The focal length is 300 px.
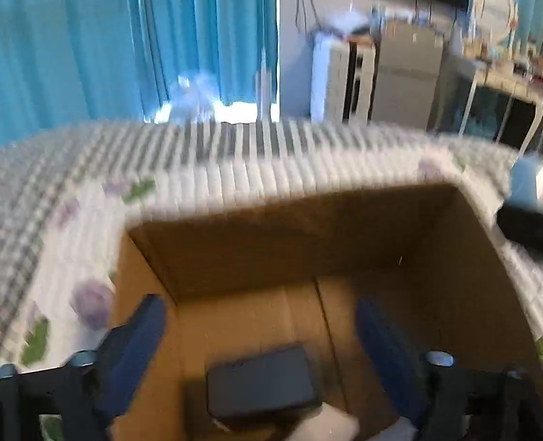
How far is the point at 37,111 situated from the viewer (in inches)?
32.63

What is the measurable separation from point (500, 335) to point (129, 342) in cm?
20.2

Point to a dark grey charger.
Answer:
(264,383)

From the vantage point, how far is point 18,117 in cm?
73.9

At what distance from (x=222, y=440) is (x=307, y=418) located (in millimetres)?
63

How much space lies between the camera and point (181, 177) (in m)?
0.32

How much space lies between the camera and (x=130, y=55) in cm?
152.4

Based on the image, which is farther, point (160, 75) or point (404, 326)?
point (160, 75)

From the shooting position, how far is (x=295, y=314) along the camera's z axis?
228 mm

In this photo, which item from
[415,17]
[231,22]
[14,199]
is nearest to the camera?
[14,199]

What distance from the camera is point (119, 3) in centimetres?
122.9

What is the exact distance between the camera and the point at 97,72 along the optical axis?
1.18 meters

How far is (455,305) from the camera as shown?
0.19 meters

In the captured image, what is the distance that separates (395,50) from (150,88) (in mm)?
1600

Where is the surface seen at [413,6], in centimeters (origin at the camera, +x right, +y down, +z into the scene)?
(92.8, -136.9, 139.0)

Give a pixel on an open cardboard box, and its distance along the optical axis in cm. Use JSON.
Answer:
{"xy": [456, 276], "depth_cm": 18.6}

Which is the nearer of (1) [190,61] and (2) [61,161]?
(2) [61,161]

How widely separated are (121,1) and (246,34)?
0.84m

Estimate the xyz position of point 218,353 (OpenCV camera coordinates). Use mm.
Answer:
(-39, 99, 206)
